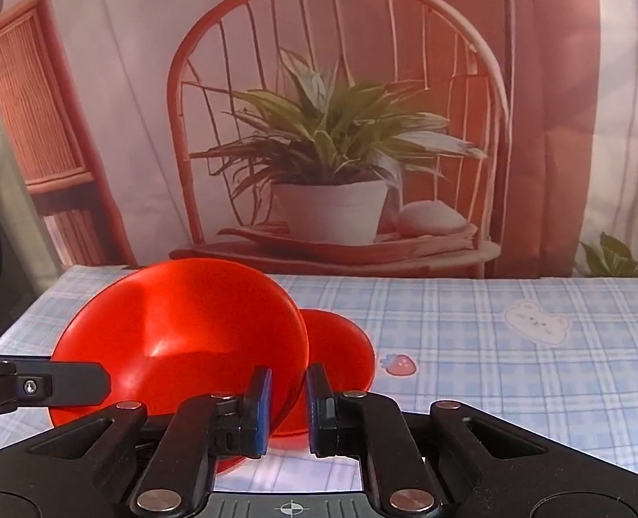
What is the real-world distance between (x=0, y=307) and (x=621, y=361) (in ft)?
5.205

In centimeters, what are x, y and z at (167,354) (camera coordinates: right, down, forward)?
(-7.1, 4.5, 19.1)

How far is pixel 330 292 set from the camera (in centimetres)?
44.7

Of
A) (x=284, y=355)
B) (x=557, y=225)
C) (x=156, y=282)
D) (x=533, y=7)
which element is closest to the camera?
(x=284, y=355)

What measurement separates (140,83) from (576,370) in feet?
1.888

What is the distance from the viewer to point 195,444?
0.237 feet

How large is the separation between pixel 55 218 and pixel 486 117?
26.37 inches

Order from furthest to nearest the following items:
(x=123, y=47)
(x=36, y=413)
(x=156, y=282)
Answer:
(x=123, y=47)
(x=36, y=413)
(x=156, y=282)

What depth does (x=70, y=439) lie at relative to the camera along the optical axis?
0.070 m

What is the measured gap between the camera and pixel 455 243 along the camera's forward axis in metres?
0.543

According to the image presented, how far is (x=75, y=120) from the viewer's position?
523mm

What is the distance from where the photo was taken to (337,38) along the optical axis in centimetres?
42.0

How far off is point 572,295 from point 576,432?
0.172m

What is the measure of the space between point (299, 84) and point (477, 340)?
329 mm

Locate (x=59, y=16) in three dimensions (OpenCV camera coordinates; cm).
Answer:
(-34.2, -33.6, 43.2)

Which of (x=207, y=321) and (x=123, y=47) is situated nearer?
(x=207, y=321)

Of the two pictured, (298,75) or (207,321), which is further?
(298,75)

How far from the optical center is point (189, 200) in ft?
1.896

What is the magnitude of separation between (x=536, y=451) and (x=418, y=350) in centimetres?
29.8

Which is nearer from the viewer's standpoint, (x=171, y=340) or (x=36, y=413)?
(x=171, y=340)

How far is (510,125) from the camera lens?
1.446 feet

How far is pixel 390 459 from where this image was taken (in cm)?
6.8

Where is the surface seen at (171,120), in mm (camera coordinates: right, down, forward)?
(-187, -180, 509)
